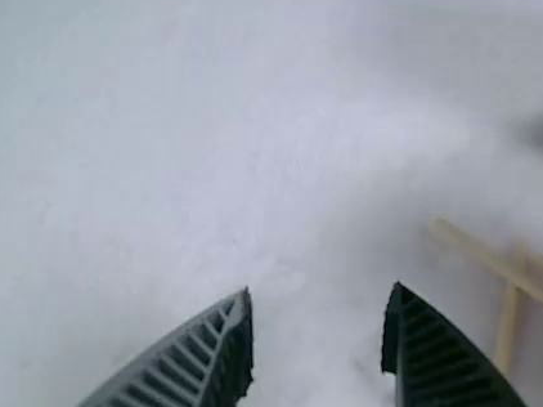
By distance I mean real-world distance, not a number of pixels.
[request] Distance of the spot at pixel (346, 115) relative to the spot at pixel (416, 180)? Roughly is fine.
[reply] 52 mm
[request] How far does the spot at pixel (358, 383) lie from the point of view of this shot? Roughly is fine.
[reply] 199 mm
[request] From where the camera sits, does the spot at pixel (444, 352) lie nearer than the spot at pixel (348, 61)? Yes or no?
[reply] Yes
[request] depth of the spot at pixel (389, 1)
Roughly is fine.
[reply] 324 mm
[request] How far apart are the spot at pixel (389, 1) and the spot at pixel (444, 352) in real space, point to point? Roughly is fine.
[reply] 258 mm
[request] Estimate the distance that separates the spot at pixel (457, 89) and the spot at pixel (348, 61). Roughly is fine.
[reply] 59 mm
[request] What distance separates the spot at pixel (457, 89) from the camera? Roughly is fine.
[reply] 272 mm
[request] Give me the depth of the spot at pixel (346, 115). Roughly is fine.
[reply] 277 mm
